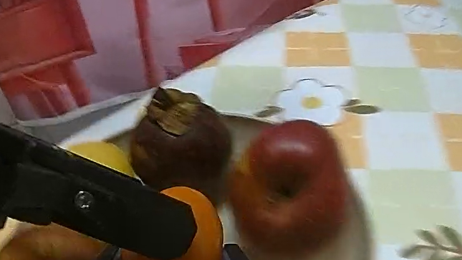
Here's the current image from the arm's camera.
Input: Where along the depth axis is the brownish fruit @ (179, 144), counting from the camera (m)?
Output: 0.235 m
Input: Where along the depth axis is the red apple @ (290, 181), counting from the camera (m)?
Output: 0.195 m
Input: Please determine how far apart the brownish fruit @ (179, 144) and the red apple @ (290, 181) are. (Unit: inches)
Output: 2.5 in
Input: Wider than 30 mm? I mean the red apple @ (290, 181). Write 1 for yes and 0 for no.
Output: 1
